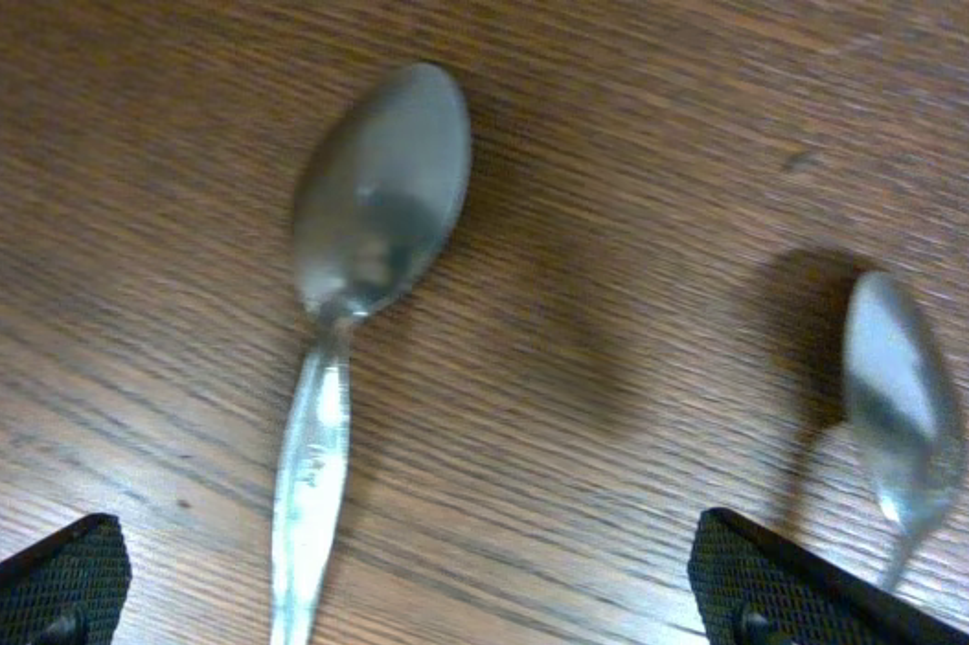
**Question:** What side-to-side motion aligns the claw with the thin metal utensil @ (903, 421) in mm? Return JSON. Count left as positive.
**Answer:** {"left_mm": -81}

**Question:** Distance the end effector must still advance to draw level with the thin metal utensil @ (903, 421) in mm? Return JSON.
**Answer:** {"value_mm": 9}

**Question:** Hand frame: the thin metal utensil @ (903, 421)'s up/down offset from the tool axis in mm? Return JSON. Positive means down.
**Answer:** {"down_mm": -17}

